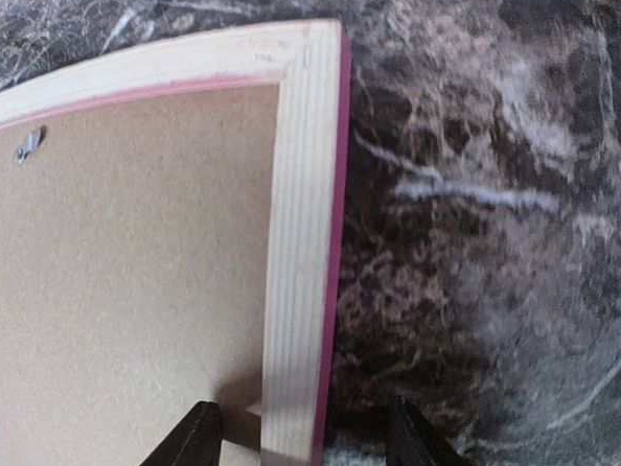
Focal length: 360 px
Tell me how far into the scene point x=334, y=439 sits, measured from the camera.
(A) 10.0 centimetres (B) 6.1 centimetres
(A)
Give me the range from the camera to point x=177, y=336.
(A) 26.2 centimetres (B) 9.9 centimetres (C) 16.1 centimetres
(B)
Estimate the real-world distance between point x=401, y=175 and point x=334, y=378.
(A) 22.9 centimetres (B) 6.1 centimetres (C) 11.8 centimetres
(B)
